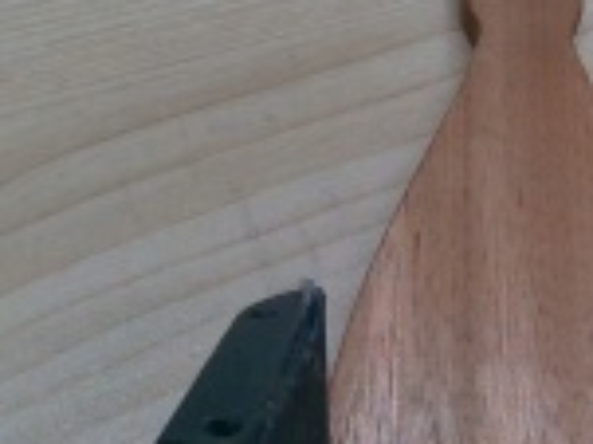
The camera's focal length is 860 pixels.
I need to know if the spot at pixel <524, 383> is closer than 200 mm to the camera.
Yep

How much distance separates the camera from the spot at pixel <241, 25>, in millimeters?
185 mm

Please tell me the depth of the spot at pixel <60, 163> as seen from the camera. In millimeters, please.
171 mm

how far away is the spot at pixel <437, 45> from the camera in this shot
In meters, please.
0.180 m

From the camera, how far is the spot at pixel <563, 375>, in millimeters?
133 mm

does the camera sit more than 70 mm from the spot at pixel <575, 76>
Yep

